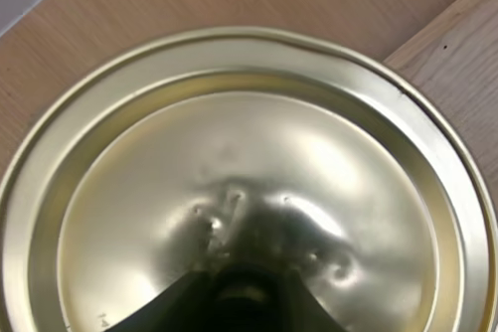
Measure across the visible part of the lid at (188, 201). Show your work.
Actual size: about 16.3 cm
Edges: (0, 187), (496, 226)
Size in pixels = sqrt((496 - 0)^2 + (226 - 187)^2) = 498 px
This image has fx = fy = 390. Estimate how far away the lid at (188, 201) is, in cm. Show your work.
Distance from the camera = focal length * actual size / size in pixels = 390 * 16.3 / 498 = 12.8 cm
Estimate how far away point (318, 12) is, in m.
0.21
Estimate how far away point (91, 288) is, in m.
0.13
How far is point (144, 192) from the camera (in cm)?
13.2
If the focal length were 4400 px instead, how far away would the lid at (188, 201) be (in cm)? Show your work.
Distance from the camera = focal length * actual size / size in pixels = 4400 * 16.3 / 498 = 144.0 cm
